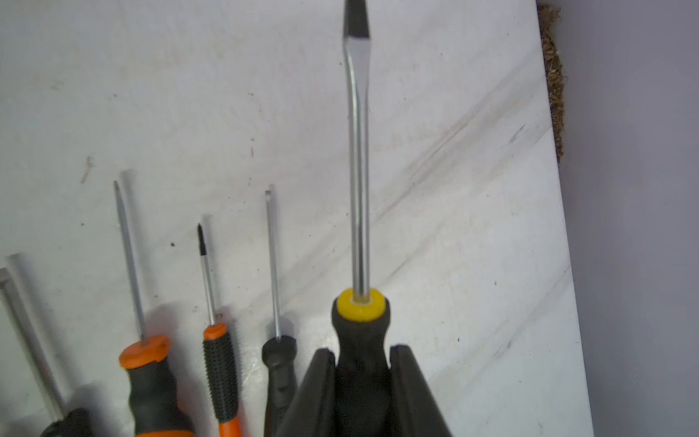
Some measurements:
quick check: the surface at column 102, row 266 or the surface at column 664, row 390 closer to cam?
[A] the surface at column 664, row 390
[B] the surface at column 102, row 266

[B] the surface at column 102, row 266

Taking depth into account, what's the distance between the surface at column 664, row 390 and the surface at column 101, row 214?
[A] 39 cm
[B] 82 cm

[A] 39 cm

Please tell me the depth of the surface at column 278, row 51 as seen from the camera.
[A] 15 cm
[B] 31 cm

[A] 15 cm

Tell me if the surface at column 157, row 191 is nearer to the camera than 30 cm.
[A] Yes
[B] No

[A] Yes

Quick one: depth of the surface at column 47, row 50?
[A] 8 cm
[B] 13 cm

[B] 13 cm

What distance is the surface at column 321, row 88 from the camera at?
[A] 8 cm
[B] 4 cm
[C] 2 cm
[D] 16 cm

[D] 16 cm

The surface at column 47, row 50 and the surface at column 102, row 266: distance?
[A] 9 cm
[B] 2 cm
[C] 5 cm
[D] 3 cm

[A] 9 cm

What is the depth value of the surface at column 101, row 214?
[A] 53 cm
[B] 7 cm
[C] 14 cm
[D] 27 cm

[C] 14 cm

